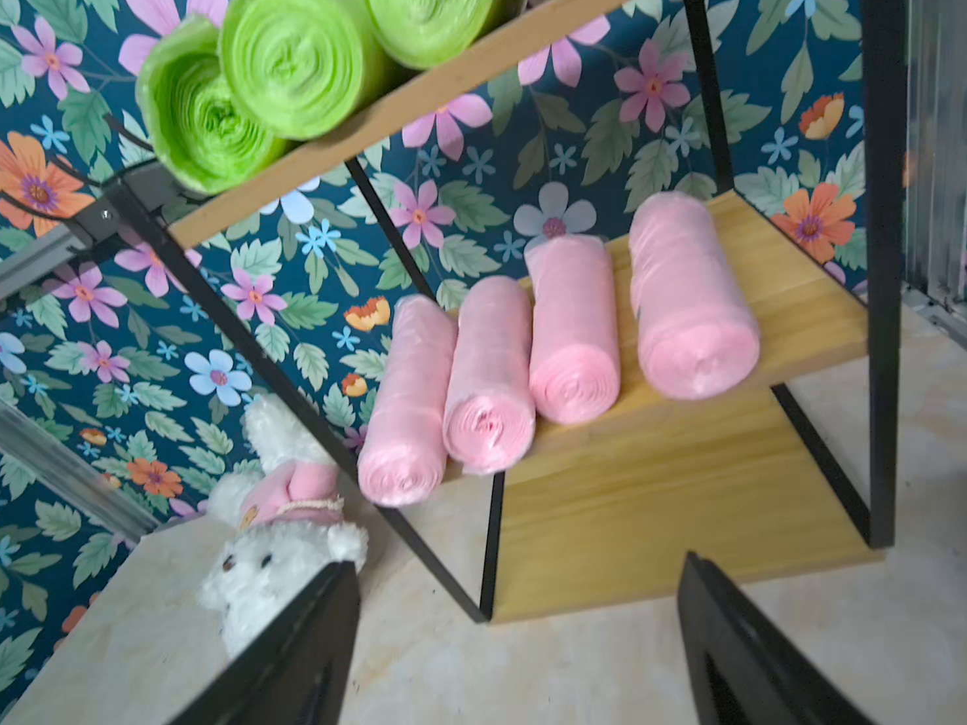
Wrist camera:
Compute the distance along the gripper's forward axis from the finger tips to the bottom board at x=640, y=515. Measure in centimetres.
20.5 centimetres
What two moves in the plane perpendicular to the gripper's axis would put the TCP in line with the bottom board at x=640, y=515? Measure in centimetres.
10.6 centimetres right, 20.4 centimetres down
